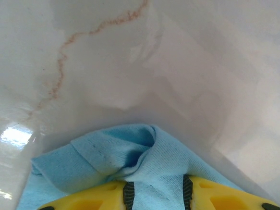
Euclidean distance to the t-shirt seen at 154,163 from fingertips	2.0 centimetres.
